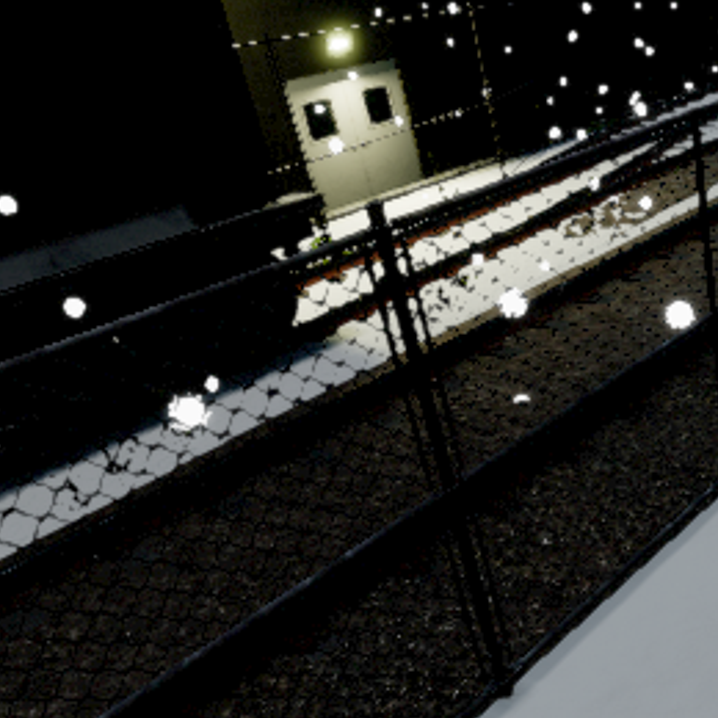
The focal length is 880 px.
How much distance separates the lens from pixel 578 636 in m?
4.04

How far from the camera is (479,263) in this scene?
11246 millimetres

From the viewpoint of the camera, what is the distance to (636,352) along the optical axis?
23.3 ft

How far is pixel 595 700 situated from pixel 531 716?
0.29m

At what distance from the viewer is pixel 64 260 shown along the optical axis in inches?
313

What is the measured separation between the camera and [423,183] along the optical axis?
20371mm

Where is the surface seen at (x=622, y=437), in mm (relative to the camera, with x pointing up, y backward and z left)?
(-522, -5631, -1749)

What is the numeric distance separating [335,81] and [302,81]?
31.2 inches

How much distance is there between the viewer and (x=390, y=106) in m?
20.3

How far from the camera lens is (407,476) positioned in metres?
6.04

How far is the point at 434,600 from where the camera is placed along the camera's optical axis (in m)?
4.50

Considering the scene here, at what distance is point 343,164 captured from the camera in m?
19.6

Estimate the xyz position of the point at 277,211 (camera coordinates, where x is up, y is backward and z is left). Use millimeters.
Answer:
(1304, -9008, 657)

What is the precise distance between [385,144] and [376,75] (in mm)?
1341

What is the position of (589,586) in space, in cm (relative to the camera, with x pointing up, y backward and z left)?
(-119, -434, -119)
